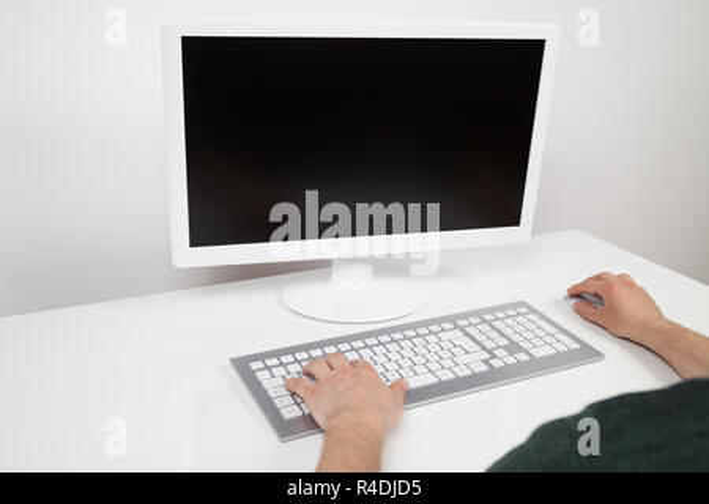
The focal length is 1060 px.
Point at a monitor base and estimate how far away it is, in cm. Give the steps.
Location: (355, 295)
Endpoints: (282, 295), (426, 295)
Apparent span = 426 - 282 = 144 px
Physical span ≈ 20.1 cm
Depth = focal length · physical span / apparent span = 1060 · 20.1 / 144 = 148.0 cm
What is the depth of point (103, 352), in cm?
134.1
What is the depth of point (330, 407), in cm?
121.5
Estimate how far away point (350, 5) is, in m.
1.602
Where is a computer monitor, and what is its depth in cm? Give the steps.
Location: (352, 147)
Endpoints: (169, 163), (544, 131)
Apparent span = √((544 - 169)² + (163 - 131)²) = 376 px
Physical span ≈ 48.9 cm
Depth = focal length · physical span / apparent span = 1060 · 48.9 / 376 = 137.9 cm
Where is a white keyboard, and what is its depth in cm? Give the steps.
Location: (421, 358)
Endpoints: (248, 386), (597, 352)
Apparent span = √((597 - 248)² + (386 - 352)²) = 351 px
Physical span ≈ 44.2 cm
Depth = focal length · physical span / apparent span = 1060 · 44.2 / 351 = 133.5 cm
